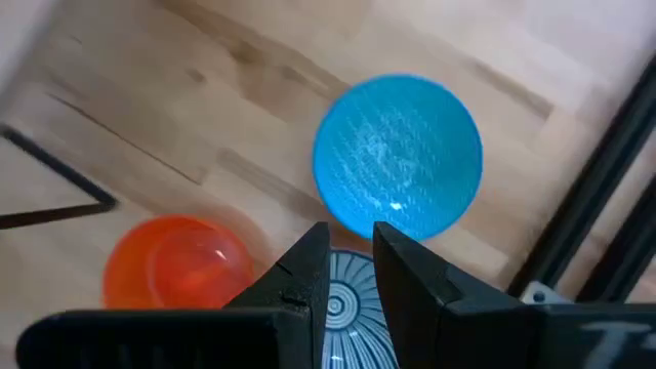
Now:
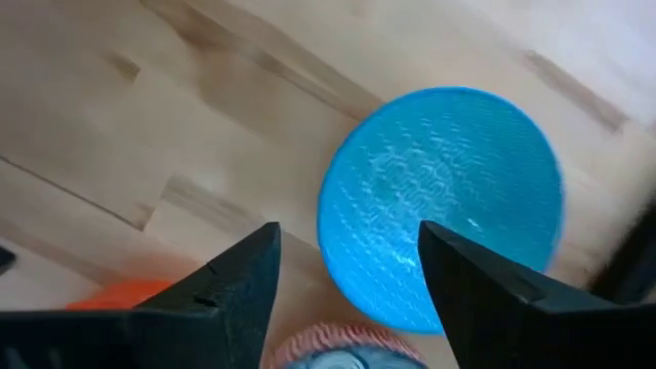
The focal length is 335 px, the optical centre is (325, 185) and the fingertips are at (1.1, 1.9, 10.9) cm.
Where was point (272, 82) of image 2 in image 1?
[292, 86]
